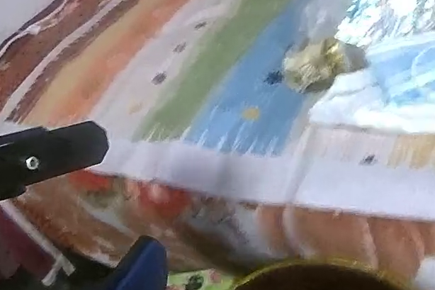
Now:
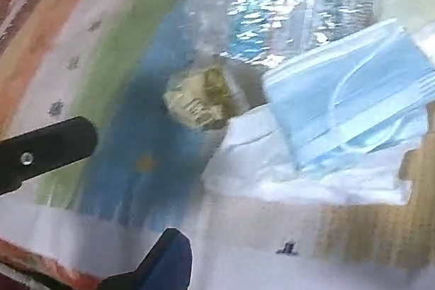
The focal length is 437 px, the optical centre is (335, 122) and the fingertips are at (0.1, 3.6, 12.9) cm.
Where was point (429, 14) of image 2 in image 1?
out of view
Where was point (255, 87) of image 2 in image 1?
[359, 56]
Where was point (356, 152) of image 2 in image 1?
[428, 92]
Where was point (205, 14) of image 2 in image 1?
[324, 10]
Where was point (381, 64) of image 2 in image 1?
out of view
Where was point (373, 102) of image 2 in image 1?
out of view
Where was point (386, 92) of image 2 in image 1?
out of view
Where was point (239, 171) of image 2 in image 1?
[339, 108]
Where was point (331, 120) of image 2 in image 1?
[413, 71]
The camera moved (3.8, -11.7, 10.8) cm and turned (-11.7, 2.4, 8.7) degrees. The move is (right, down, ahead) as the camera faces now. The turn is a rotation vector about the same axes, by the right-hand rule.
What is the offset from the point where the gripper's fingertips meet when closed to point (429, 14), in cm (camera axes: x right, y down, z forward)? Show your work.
Match in image 1: out of view, so can't triangulate
Depth ≈ 25.5 cm
Right of the camera ≈ 5.7 cm
Down from the camera ≈ -6.5 cm
From the fingertips = (right, down, depth) − fingertips = (5.7, -6.5, 25.5) − (0.1, 3.6, 12.9) = (5.6, -10.1, 12.6) cm
Would the fingertips close on that exact spot? no
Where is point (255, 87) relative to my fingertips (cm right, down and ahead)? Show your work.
Match in image 1: (359, 56)
Lens distortion: small
Without the rotation = (359, 56) rotated by (11.7, -2.4, -8.7) degrees = (324, -41)
Parallax in y = -41 − 87 = -128 px
Pixels from centre = -41 − 122 = -163 px
Depth = (focal length × move down − pixels from centre × move ahead) ÷ parallax = (437 × (-11.7) − (-163) × 10.8) ÷ (-128) = (-5112.9 − (-1760.4)) ÷ (-128) = -3352.5 ÷ (-128) = 26.2 cm
Right of the camera = (x − centre x) × depth ÷ focal length = (255 − 335) × 26.2 ÷ 437 = -4.8 cm
Down from the camera = (y − centre y) × depth ÷ focal length = (87 − 122) × 26.2 ÷ 437 = -2.1 cm
From the fingertips = (right, down, depth) − fingertips = (-4.8, -2.1, 26.2) − (0.1, 3.6, 12.9) = (-4.9, -5.7, 13.3) cm
Would the fingertips close on that exact spot? no
